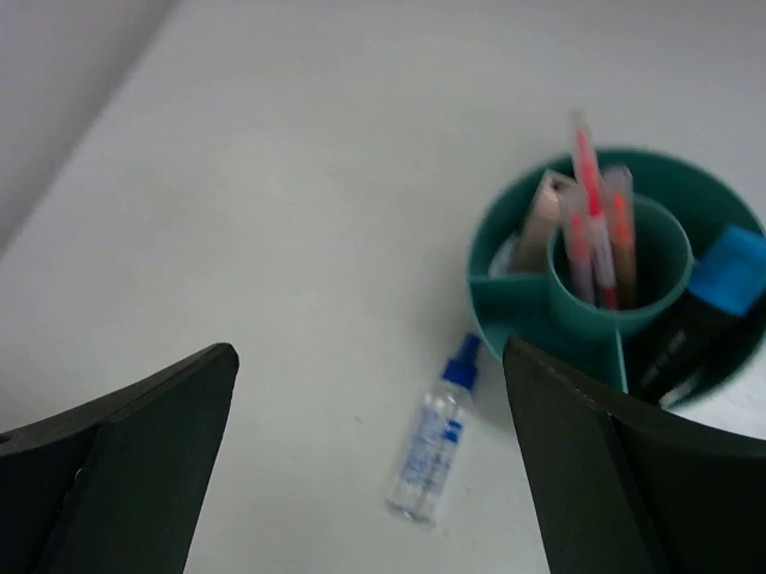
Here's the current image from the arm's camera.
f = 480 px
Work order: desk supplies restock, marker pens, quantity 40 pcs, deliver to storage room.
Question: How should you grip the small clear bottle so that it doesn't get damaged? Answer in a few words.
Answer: Gently, around its body, without squeezing.

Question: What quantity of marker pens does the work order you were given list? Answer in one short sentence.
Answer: The work order lists 40 pcs of marker pens.

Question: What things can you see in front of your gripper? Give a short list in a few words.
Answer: Green organizer, pens or sticks, small clear bottle, blue-and-black object.

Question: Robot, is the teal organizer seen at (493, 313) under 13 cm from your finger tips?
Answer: Nope

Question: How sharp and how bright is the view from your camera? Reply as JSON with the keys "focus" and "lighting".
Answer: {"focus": "blurry", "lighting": "dim"}

